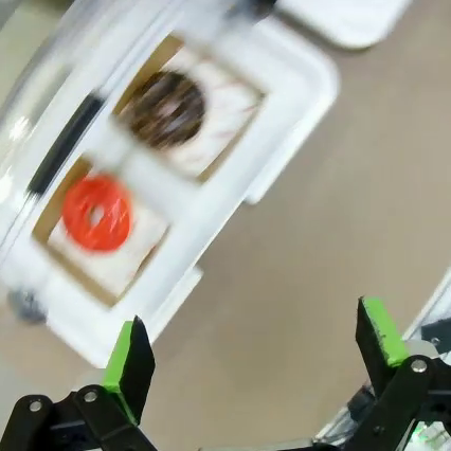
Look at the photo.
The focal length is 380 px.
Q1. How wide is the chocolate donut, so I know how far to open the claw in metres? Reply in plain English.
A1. Looks like 0.089 metres.

